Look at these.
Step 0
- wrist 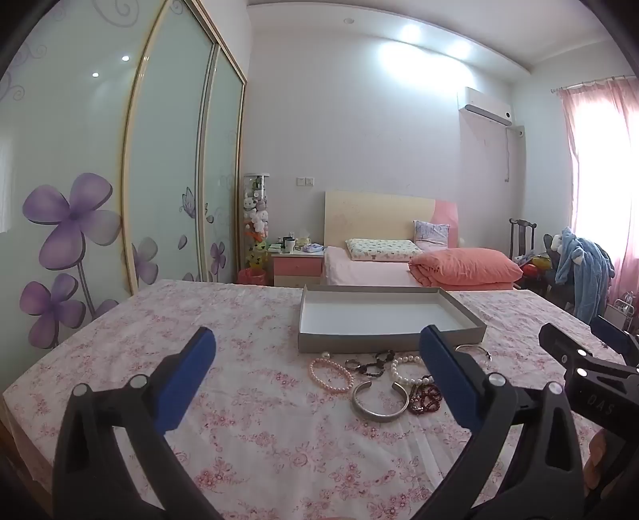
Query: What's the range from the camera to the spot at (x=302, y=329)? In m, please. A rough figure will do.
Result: Around 0.4m
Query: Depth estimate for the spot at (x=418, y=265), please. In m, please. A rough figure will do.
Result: Around 1.7m
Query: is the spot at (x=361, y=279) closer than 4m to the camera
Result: Yes
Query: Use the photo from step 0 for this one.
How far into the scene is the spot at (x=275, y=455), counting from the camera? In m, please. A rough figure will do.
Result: Around 0.2m
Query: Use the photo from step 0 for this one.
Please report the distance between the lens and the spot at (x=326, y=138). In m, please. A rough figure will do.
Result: Around 2.3m
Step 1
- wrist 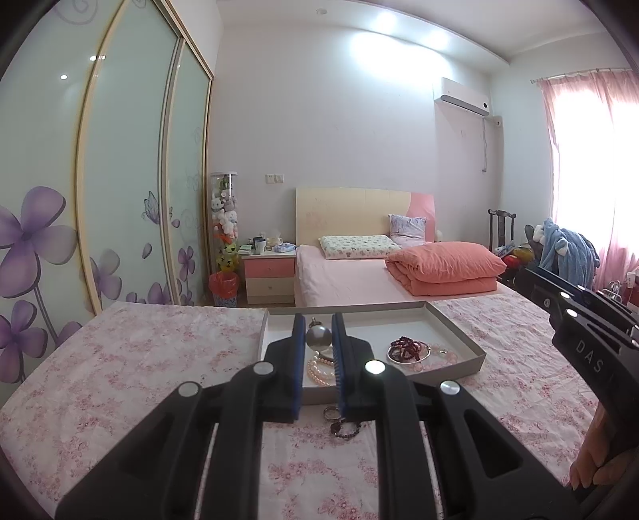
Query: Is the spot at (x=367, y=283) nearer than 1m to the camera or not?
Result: No
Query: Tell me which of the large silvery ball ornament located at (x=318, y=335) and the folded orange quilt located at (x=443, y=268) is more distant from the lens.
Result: The folded orange quilt
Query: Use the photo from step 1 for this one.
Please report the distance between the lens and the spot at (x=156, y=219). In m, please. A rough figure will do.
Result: Around 1.3m
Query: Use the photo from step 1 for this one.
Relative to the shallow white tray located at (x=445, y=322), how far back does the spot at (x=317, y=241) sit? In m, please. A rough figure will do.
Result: Around 2.0m
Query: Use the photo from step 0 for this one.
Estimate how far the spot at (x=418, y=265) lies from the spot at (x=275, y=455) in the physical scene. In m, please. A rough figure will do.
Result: Around 1.7m
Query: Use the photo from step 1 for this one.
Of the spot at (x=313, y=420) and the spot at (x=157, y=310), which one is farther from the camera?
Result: The spot at (x=157, y=310)
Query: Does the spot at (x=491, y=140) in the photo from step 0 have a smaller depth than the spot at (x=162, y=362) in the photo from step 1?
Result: No
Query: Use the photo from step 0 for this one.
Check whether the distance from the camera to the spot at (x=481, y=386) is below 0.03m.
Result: No
